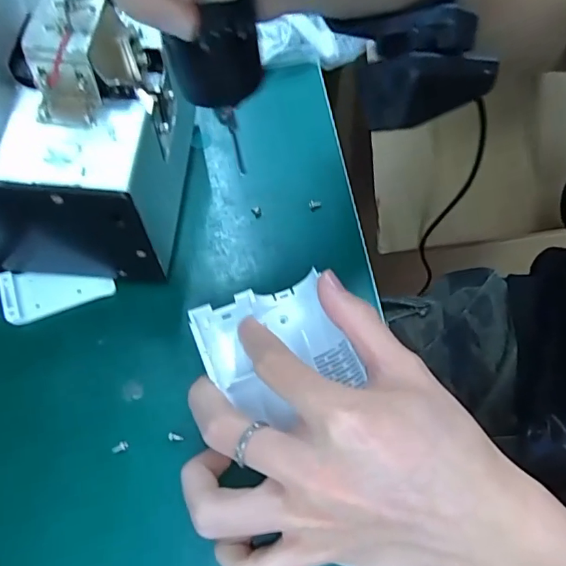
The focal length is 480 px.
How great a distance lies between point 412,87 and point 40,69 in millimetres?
150

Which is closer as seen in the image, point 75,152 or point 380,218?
point 75,152

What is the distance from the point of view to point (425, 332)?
0.35 m

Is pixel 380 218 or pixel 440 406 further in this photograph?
pixel 380 218

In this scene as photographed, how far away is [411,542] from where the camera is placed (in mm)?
178

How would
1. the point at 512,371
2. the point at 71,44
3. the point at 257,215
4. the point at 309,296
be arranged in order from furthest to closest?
the point at 512,371 → the point at 257,215 → the point at 309,296 → the point at 71,44

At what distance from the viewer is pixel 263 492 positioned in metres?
0.18

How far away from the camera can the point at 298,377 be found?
0.19 meters

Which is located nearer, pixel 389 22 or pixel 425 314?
pixel 389 22

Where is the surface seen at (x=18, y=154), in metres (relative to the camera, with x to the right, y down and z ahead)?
(-0.105, -0.050, 0.204)

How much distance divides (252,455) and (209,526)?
0.100 ft

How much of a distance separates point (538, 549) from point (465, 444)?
0.151ft

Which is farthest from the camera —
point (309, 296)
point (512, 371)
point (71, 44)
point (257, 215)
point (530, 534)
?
point (512, 371)

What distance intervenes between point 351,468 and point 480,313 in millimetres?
243

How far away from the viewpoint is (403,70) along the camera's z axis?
195mm

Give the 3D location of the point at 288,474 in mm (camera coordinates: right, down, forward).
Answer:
(2, 74, 178)

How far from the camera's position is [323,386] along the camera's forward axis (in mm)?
185

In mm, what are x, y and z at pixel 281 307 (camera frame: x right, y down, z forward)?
(0, 14, 250)

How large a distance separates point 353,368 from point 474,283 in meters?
0.21

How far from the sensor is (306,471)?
0.569 feet

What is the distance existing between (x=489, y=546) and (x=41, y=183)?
0.23 m

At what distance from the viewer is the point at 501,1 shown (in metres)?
0.25

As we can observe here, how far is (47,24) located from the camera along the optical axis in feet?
0.68
